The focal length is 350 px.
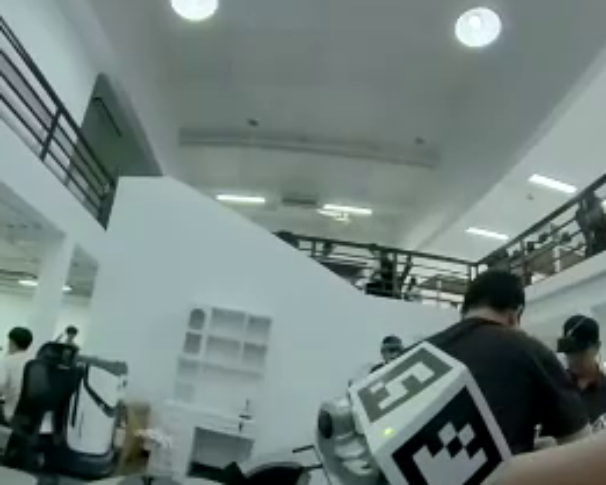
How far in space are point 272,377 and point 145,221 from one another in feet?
9.431

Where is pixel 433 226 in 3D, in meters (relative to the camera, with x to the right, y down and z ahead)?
(3.163, -0.434, 9.241)

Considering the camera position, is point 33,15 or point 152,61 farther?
point 152,61

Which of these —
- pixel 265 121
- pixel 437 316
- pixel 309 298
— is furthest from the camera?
pixel 265 121

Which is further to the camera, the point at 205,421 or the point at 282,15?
the point at 282,15

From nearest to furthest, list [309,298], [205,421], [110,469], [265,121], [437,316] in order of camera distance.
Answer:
[110,469]
[205,421]
[309,298]
[437,316]
[265,121]

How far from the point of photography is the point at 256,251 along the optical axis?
498.6cm

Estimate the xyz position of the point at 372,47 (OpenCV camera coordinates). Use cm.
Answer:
(125.1, -305.6, 578.2)

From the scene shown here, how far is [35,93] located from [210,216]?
9.311 ft

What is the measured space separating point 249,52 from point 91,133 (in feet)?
11.035

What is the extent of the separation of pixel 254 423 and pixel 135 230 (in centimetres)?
317.5

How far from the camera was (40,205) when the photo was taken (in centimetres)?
302.5

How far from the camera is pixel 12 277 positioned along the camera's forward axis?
5660 millimetres

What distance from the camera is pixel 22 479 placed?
110.2cm

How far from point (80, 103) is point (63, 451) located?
466.9 cm

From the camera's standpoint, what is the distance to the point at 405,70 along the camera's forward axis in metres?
6.145

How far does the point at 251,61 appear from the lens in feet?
19.739

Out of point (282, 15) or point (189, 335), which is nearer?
point (189, 335)

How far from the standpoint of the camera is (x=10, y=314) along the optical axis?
5.851 metres

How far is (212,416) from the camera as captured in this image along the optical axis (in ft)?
12.479

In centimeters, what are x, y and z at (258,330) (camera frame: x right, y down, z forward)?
(-53.1, 113.7, 454.1)

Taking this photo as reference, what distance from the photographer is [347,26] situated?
545.3 cm

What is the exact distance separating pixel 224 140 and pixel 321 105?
2.274m
